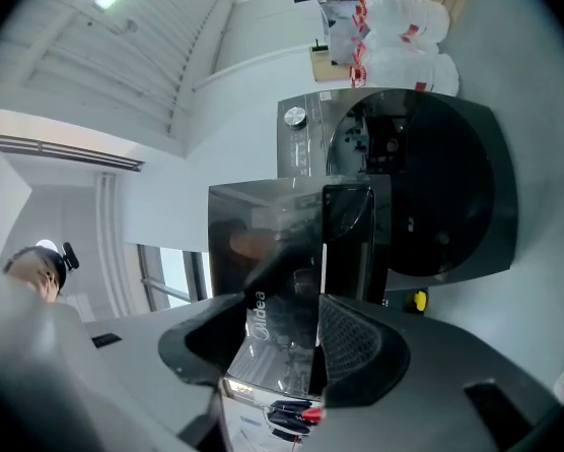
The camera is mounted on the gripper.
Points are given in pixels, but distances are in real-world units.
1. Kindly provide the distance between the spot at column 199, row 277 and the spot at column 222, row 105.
about 7.7ft
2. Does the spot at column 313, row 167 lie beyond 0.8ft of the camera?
yes
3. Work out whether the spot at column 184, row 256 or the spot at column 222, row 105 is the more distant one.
the spot at column 184, row 256
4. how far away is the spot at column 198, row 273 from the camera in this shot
about 6.8ft
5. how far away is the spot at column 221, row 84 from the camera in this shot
about 4.8ft
